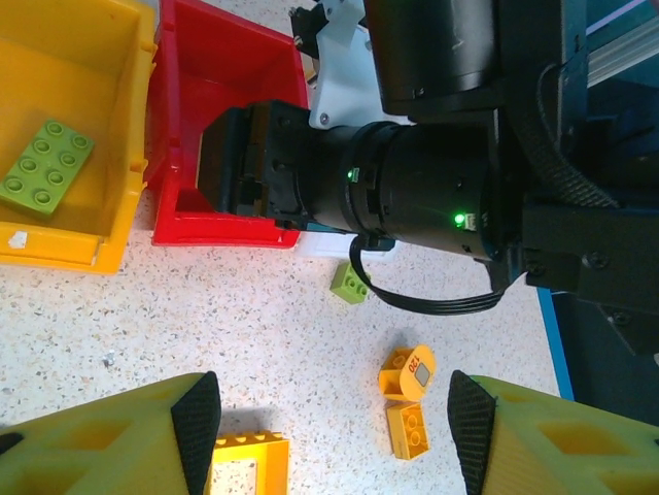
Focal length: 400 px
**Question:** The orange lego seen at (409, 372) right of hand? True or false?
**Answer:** true

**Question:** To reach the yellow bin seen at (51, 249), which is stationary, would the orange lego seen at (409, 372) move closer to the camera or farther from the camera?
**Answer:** closer

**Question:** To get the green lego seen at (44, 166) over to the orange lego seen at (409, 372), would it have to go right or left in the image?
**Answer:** right

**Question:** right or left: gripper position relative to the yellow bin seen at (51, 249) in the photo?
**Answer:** right

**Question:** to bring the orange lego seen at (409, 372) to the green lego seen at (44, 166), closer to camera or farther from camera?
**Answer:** closer

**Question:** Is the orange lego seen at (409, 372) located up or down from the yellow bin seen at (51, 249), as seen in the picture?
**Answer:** down

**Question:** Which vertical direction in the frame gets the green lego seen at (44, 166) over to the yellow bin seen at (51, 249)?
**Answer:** down

